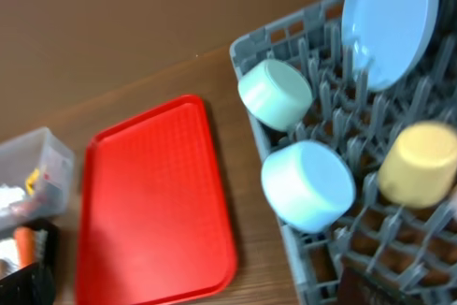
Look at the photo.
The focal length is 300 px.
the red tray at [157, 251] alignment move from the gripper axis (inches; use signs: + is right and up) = -3, -11
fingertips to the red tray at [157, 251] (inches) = 17
